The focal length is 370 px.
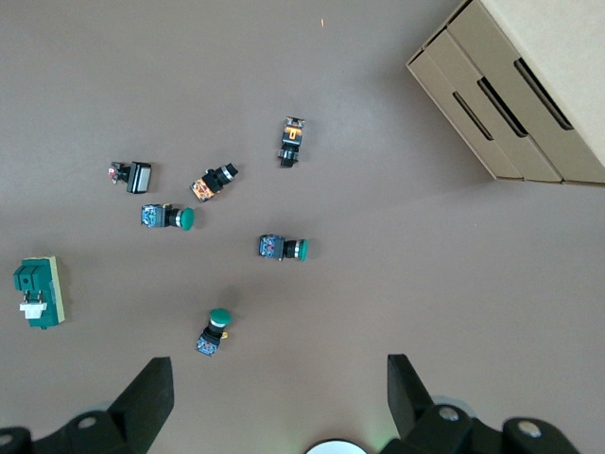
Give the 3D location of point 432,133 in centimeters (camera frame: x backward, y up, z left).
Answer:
(-59.5, 15.4, -20.8)

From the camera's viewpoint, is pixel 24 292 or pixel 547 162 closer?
pixel 547 162

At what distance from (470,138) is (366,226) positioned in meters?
0.215

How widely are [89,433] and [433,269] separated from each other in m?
0.606

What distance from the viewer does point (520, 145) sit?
45.9 centimetres

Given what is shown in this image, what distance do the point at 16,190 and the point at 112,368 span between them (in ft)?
1.163

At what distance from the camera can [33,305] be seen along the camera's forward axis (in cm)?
60.5

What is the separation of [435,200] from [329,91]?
9.85 inches

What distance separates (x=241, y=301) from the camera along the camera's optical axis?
647 millimetres

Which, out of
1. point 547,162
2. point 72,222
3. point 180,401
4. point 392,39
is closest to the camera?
point 547,162

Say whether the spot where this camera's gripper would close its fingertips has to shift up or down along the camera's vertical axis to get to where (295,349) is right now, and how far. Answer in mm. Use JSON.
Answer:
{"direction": "down", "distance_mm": 159}

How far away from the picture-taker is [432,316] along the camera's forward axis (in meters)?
0.649

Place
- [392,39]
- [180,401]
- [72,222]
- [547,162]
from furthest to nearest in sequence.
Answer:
[180,401] → [72,222] → [392,39] → [547,162]

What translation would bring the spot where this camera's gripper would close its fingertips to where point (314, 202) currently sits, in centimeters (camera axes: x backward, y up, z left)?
(-45.2, 10.3, -2.7)

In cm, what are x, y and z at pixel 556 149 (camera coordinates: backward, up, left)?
(-40.1, 8.7, -27.8)

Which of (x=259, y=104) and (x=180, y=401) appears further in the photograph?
(x=180, y=401)

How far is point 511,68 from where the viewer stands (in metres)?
0.364

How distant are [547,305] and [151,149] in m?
0.736

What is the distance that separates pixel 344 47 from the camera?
573 mm

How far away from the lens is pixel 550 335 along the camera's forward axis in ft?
2.142

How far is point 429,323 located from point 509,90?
1.349 feet

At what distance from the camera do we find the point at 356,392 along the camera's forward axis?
0.675 meters

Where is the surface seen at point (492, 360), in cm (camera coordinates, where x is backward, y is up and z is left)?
(-66.2, -24.1, -34.2)

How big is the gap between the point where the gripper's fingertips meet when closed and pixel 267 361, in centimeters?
53.8

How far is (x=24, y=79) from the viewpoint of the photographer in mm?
586

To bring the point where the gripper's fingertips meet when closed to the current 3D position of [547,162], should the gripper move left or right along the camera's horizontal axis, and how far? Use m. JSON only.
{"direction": "right", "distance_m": 0.301}

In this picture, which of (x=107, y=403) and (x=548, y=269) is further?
(x=107, y=403)
